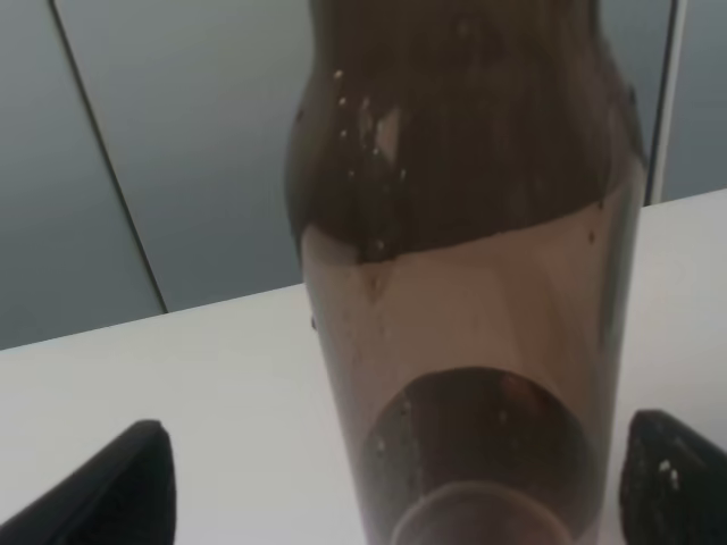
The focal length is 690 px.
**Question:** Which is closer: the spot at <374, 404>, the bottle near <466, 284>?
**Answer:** the bottle near <466, 284>

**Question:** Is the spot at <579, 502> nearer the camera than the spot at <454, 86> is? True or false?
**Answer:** false

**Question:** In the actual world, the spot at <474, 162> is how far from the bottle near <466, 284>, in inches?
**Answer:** 0.8 inches

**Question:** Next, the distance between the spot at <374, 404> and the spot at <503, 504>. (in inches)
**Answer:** 1.4 inches

